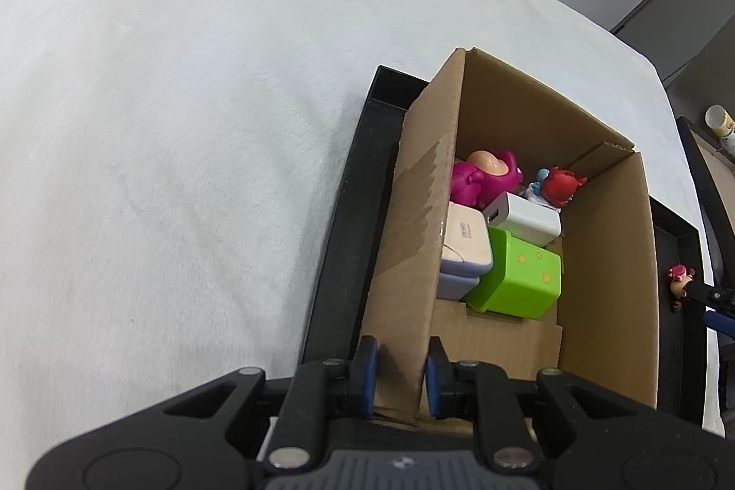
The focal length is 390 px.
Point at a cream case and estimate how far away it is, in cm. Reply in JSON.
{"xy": [465, 240], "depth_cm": 20.9}
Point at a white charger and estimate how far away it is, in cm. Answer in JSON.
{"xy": [525, 219], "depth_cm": 23.6}
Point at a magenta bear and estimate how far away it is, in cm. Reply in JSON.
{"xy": [477, 176], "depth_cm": 24.3}
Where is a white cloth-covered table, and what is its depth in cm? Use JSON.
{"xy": [176, 142], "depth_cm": 21.8}
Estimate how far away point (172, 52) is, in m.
0.237
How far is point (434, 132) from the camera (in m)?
0.181
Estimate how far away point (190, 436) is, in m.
0.060
